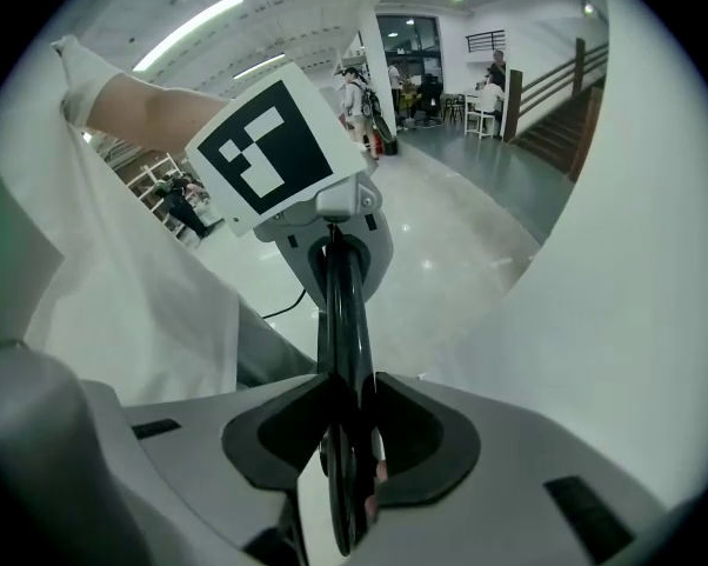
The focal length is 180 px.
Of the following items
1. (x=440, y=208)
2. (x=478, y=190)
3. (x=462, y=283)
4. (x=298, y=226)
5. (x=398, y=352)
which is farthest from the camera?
(x=440, y=208)

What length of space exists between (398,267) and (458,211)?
0.960 metres

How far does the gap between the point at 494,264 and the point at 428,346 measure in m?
0.850

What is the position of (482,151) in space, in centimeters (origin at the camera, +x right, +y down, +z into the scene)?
(180.1, -186.5, 184.2)

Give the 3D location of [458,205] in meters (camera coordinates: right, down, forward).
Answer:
(1.092, -0.823, 1.638)

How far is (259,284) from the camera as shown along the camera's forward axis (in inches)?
63.64

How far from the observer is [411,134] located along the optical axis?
270.6 centimetres

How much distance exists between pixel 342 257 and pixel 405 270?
125.1cm

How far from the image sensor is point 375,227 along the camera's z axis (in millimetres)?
138

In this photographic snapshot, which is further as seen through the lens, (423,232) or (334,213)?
(423,232)

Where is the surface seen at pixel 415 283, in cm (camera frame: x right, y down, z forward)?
(44.6, -0.1, 124.3)

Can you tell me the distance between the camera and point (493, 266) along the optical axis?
3.785 ft

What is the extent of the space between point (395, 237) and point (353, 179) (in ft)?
5.065

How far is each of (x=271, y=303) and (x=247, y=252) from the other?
98.3cm

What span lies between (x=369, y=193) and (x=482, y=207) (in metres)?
1.788

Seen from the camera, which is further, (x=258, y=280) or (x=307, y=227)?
(x=258, y=280)

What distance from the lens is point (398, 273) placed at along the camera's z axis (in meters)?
1.327

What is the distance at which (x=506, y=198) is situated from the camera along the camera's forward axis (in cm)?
117.5

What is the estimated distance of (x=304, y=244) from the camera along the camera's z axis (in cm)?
14.9

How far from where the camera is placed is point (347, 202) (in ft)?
0.325

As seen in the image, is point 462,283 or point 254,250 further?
point 254,250

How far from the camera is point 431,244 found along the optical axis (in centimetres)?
141.7

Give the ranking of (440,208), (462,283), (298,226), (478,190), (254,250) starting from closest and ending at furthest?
(298,226), (462,283), (478,190), (440,208), (254,250)
